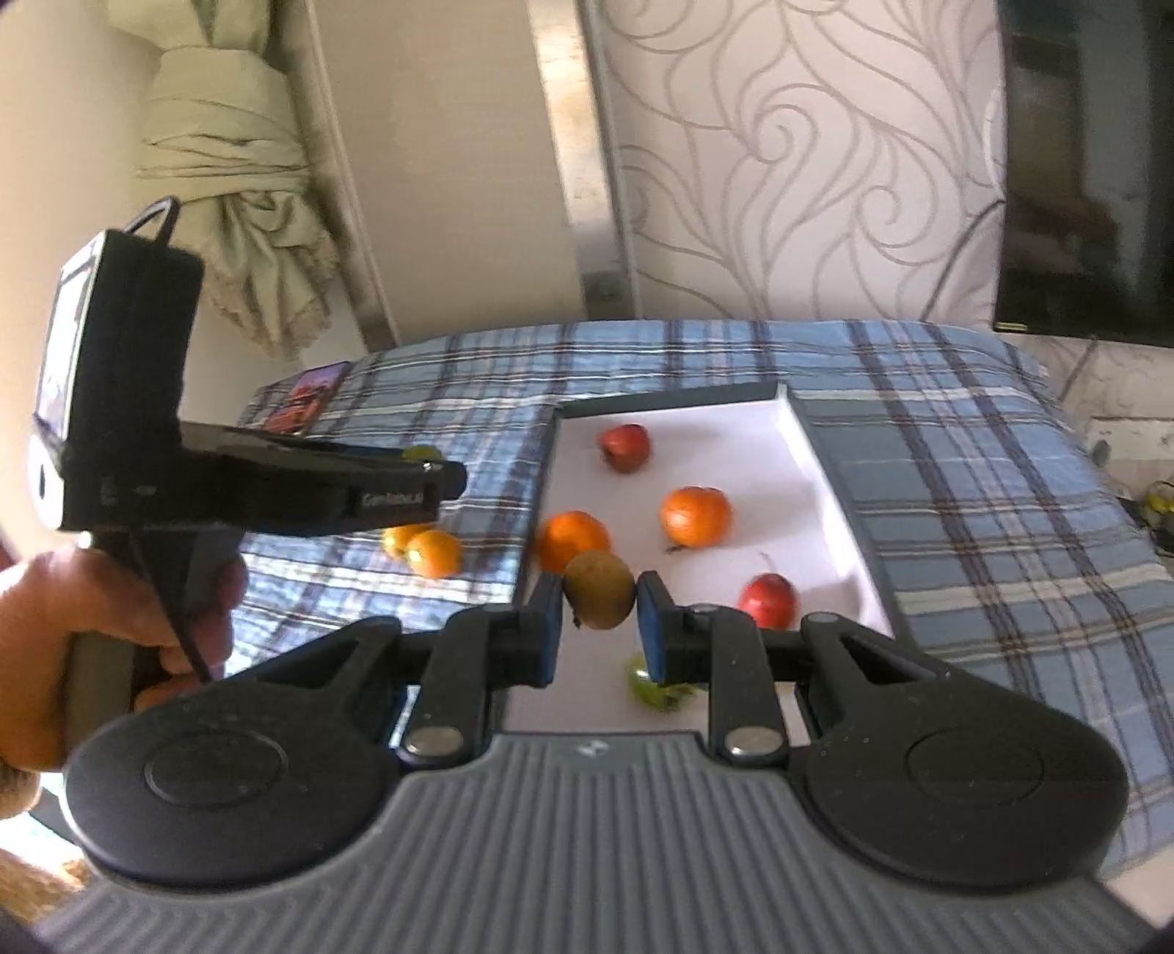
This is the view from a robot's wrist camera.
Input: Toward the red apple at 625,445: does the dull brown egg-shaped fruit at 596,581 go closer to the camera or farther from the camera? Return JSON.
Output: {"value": "farther"}
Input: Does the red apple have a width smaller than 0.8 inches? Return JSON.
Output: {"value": false}
